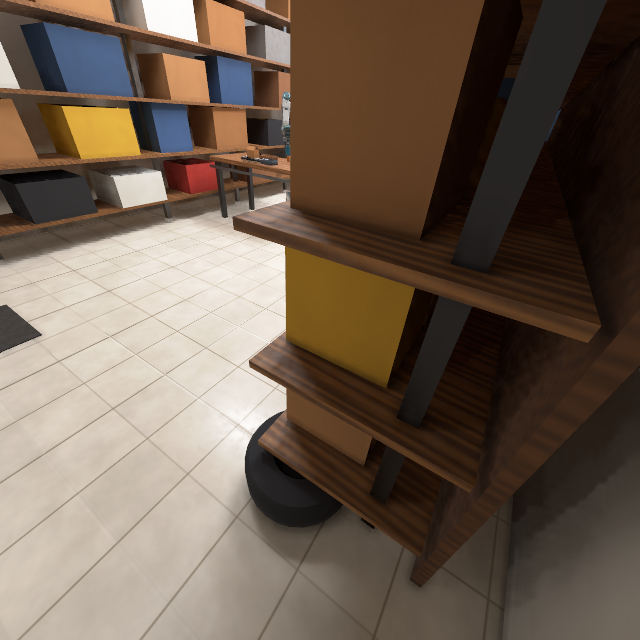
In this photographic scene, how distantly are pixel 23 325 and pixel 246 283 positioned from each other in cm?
157.4

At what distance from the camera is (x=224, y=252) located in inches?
126.40

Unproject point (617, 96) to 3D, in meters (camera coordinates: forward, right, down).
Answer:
(0.991, 1.018, -0.765)

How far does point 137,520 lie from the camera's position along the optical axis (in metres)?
1.131

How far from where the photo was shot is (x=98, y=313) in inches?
85.87

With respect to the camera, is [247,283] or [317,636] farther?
[247,283]

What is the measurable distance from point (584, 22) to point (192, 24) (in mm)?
4462

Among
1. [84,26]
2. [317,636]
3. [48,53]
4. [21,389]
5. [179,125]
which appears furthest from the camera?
[179,125]

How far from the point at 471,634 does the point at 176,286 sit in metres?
2.733

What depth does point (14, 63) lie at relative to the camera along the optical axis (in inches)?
108.11

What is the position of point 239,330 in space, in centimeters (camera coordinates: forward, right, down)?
(211.9, -58.9, 7.7)

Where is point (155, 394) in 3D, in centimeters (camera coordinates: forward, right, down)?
(161.6, -91.8, 41.6)

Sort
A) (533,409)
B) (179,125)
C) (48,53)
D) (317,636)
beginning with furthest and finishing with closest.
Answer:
(179,125)
(48,53)
(317,636)
(533,409)

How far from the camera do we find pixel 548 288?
462 millimetres

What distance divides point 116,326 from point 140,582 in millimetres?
1614

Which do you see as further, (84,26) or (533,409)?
(84,26)

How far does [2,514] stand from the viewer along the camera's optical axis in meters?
1.120

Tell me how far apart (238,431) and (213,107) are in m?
4.158

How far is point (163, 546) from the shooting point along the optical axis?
107.0 cm

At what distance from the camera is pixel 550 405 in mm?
489

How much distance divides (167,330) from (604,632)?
2302 mm

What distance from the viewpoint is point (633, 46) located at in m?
1.082
